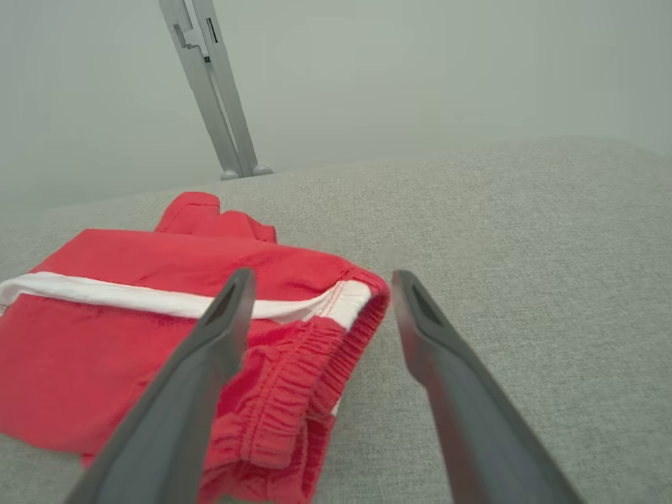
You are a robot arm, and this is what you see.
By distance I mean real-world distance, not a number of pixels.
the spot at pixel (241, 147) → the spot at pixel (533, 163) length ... 51.4 centimeters
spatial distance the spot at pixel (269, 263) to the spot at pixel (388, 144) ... 58.3 centimeters
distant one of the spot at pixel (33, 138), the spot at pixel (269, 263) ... the spot at pixel (33, 138)
